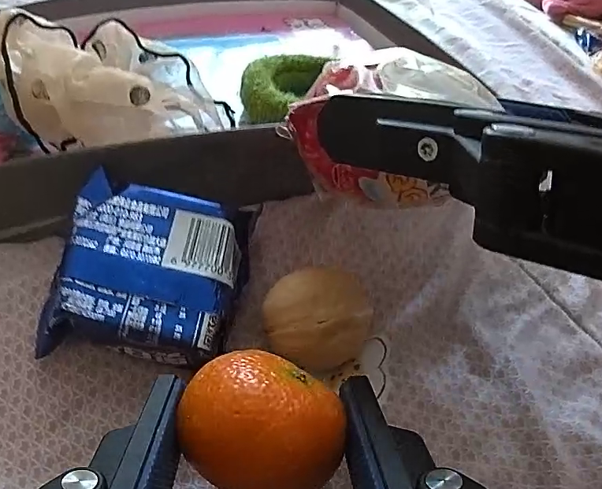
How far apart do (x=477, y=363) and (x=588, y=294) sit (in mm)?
73

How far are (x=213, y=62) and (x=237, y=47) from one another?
2.9 cm

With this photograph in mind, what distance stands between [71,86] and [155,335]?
9.2cm

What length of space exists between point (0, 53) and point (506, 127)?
16.6 cm

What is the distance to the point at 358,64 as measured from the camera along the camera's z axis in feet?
0.46

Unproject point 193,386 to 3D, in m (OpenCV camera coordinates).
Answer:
(-0.023, 0.031, 0.102)

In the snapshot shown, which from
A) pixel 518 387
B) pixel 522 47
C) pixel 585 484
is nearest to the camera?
pixel 585 484

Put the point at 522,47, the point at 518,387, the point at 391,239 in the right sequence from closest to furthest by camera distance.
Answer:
the point at 518,387 < the point at 391,239 < the point at 522,47

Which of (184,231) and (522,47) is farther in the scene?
(522,47)

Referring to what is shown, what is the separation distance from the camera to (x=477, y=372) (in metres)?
0.16

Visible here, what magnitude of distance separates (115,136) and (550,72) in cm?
39.0

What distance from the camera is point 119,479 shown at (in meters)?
0.07

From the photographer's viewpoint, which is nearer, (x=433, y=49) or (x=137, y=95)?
(x=137, y=95)

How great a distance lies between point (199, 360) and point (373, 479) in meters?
0.07

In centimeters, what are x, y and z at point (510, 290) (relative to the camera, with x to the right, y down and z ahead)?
(8.6, 1.8, 18.5)

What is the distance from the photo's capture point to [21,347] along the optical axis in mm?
139

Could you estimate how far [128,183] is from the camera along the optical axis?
17.0 cm

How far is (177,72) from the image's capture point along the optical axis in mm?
208

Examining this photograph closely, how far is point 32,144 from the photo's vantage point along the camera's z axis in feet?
0.68

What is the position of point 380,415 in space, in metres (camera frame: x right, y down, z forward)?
(0.017, 0.036, 0.098)

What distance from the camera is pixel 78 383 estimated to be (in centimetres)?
13.7

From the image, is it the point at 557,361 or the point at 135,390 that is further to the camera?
the point at 557,361

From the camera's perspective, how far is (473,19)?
1.489 ft
